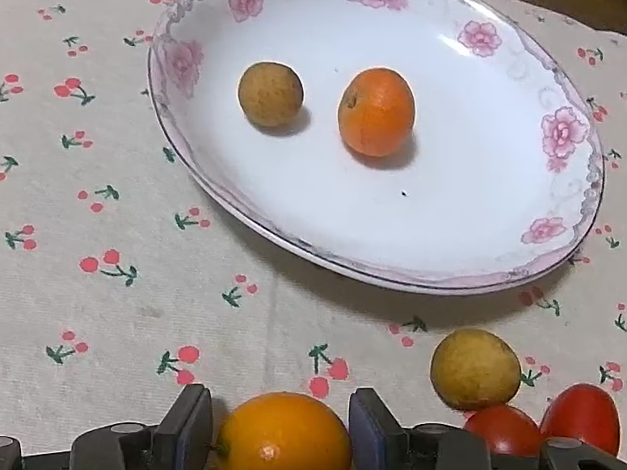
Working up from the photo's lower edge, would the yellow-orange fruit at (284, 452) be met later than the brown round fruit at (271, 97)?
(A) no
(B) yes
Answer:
A
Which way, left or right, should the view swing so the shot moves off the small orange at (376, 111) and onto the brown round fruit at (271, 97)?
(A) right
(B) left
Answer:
B
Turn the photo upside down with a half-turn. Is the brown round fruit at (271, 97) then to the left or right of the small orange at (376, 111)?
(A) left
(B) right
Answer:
B
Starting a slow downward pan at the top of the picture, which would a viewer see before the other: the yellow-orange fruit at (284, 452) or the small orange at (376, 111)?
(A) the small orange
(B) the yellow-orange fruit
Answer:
A
